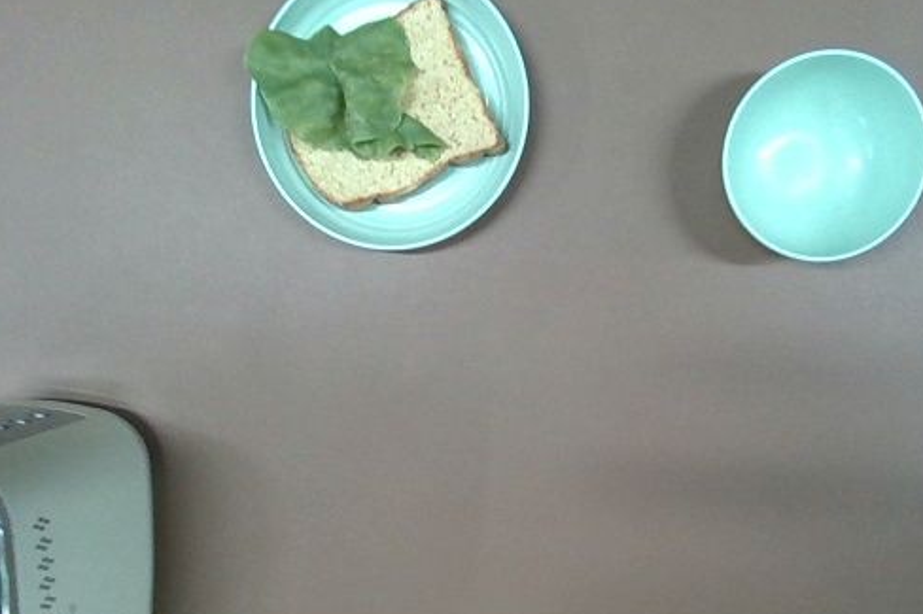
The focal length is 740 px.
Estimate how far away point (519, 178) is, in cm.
54.3
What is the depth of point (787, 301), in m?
0.548
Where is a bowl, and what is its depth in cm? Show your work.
Position in the image: (825, 146)
Opposite edges: (826, 50), (826, 261)
Apparent size = 261 - 50 = 211 px
Actual size ≈ 13.5 cm
Depth = focal length * actual size / apparent size = 740 * 13.5 / 211 = 47.3 cm
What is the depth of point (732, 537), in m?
0.582
